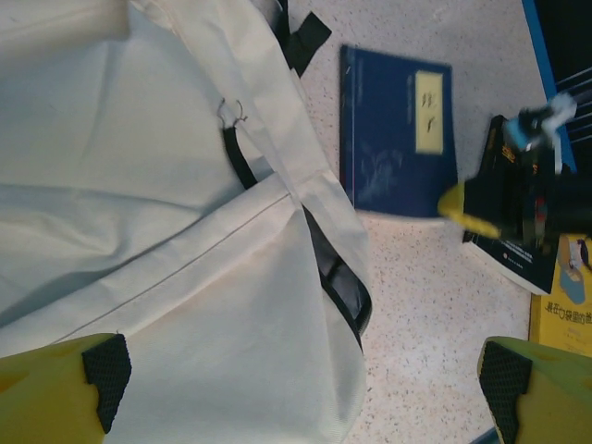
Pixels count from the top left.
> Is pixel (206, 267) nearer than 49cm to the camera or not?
Yes.
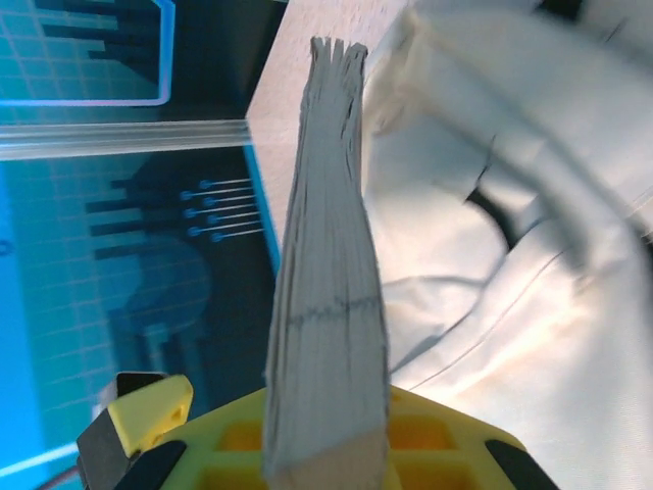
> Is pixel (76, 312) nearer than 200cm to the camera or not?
Yes.
